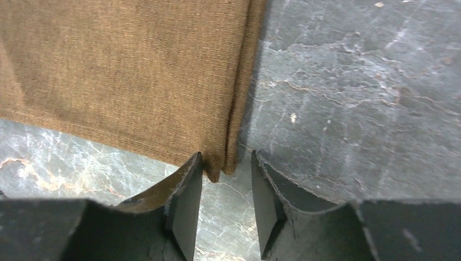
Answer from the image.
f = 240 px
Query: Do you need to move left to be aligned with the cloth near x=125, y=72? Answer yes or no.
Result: yes
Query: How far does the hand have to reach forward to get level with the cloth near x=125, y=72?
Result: 6.0 cm
